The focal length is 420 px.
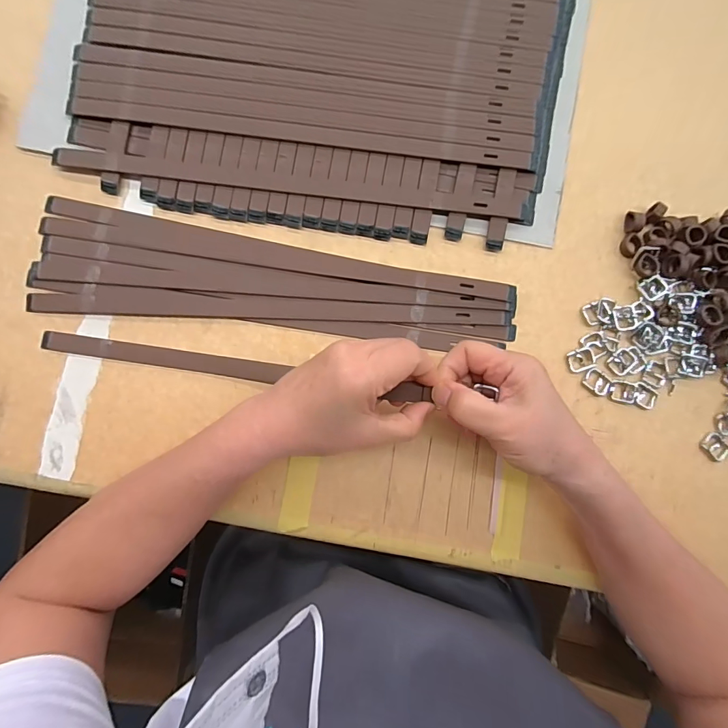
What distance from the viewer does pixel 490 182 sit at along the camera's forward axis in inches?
14.53

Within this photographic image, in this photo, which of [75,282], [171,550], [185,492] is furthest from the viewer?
[75,282]

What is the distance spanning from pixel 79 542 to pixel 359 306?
268 millimetres

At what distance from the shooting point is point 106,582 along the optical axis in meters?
0.290

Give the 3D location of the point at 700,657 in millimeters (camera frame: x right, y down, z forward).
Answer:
(228, 199, 284)

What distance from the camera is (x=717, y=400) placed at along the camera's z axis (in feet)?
1.210

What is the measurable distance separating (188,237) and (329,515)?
0.872 feet

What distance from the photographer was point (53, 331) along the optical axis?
0.348m

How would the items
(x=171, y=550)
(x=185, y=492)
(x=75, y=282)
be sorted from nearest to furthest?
1. (x=185, y=492)
2. (x=171, y=550)
3. (x=75, y=282)

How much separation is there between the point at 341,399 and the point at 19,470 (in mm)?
281

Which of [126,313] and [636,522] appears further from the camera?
[126,313]

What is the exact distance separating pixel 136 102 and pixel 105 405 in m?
0.260

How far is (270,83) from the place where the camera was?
0.363m

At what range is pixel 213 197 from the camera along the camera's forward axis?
360 millimetres

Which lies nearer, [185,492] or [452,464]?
[185,492]

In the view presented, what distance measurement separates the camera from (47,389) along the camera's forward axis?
0.343 meters

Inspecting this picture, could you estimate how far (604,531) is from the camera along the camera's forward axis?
0.294 metres

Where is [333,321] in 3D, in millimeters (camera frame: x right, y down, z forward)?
(-27, -37, 361)

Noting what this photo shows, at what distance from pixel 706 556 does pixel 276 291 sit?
0.429 meters

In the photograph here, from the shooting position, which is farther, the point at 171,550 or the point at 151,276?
the point at 151,276

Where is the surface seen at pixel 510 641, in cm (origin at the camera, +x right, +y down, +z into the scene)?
(10.0, 19.0, 28.5)

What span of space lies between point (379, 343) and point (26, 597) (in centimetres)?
28.6

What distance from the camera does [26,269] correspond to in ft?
1.149
